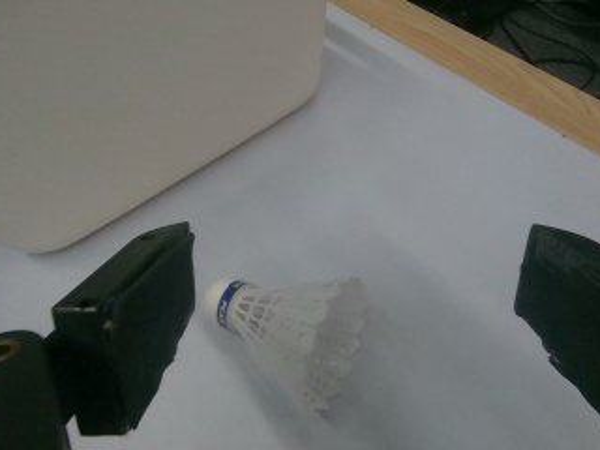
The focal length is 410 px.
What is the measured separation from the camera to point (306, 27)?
0.254 meters

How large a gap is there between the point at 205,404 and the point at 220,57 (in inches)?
7.07

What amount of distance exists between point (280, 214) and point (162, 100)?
9.7cm

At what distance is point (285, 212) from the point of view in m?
0.264

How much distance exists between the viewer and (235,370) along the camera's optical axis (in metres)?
0.210

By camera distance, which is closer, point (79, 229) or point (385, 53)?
point (79, 229)

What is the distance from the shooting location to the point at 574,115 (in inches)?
13.66

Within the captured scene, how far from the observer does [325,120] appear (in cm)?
31.1

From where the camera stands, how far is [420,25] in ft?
1.390

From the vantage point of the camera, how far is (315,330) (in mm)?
164

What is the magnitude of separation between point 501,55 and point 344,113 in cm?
20.1

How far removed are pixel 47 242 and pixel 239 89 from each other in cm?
14.0

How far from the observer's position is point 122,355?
0.213 feet

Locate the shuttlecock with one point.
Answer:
[293,325]

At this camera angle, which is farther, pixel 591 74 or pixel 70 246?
pixel 591 74

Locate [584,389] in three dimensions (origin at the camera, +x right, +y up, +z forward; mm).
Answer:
(52, -30, 73)

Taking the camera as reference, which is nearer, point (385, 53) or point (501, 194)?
point (501, 194)

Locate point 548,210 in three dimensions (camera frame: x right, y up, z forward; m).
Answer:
(0.166, 0.009, 0.265)
